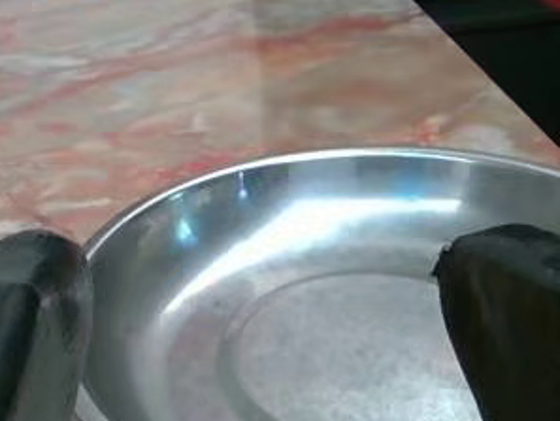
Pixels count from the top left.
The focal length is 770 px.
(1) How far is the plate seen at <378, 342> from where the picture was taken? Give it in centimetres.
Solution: 25.7 centimetres
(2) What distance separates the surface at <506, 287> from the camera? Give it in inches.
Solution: 3.5 inches
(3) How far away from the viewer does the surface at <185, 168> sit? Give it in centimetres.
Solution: 39.7 centimetres
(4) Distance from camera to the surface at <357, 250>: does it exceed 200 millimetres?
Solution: yes
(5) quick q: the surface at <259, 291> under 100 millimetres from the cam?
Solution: no
